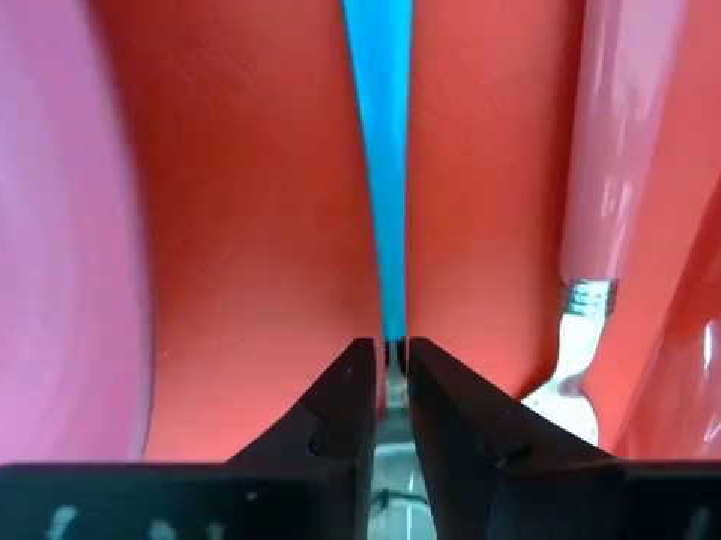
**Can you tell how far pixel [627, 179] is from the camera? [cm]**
9.2 centimetres

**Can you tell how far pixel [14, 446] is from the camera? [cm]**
11.7 centimetres

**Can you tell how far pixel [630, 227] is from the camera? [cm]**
9.7 centimetres

